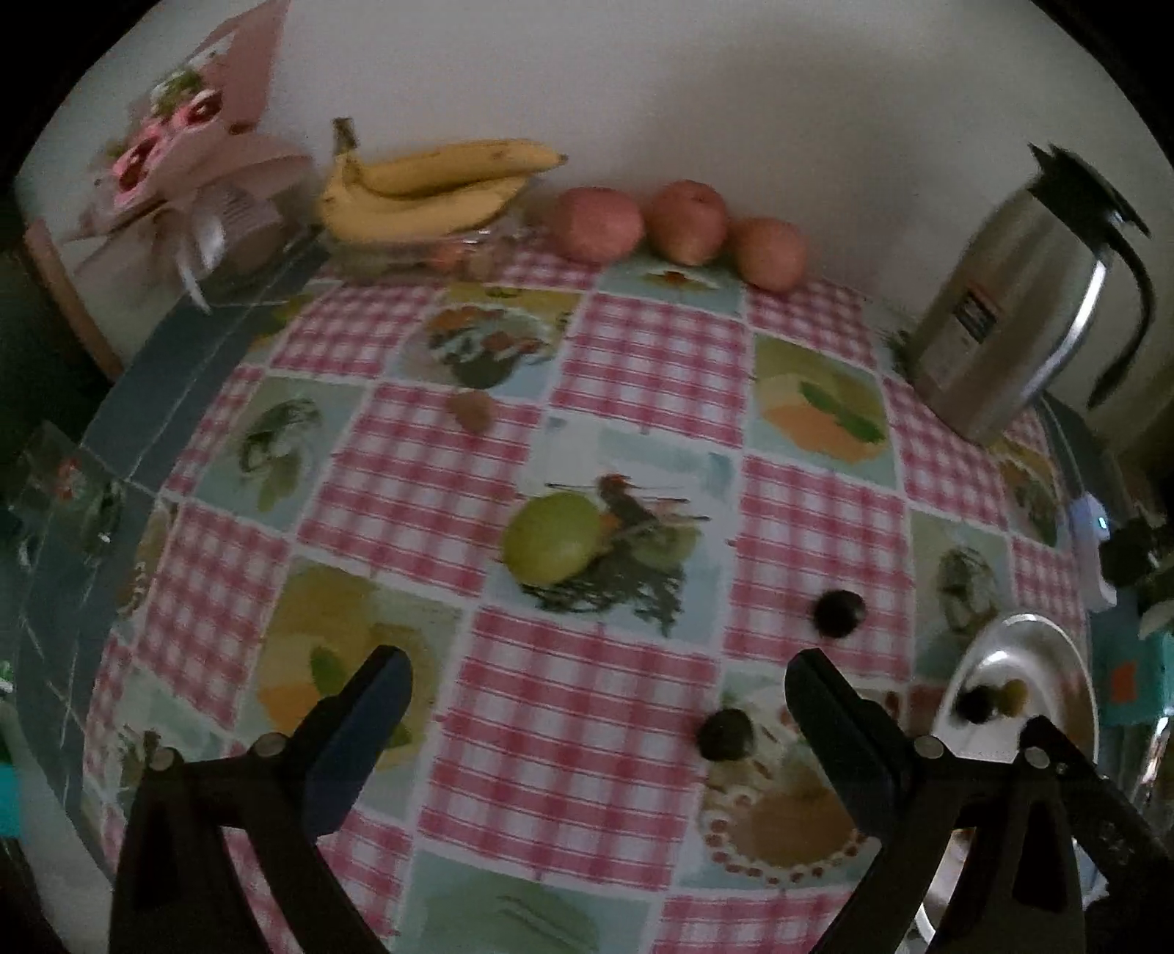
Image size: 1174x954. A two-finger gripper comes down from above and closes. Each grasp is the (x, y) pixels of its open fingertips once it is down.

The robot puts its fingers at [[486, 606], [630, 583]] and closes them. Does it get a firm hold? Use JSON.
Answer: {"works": false, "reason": "slips"}

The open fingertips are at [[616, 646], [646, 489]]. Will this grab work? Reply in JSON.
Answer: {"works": false, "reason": "misses"}

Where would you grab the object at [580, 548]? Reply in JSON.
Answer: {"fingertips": [[484, 557], [622, 541]]}

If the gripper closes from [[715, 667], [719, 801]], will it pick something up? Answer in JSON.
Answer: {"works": true}

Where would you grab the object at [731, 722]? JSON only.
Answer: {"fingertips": [[671, 738], [765, 730]]}

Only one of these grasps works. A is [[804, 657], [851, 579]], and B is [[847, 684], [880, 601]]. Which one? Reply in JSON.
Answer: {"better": "A", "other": "misses"}

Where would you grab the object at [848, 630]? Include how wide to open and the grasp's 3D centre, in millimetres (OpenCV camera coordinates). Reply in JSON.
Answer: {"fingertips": [[814, 578], [847, 658]], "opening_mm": 47, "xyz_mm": [126, 54, 213]}

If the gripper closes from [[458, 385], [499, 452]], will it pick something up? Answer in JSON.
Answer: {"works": true}

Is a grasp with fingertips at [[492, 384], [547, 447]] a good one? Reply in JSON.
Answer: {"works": false, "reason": "slips"}

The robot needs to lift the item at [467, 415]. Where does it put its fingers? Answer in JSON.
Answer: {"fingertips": [[439, 427], [514, 404]]}

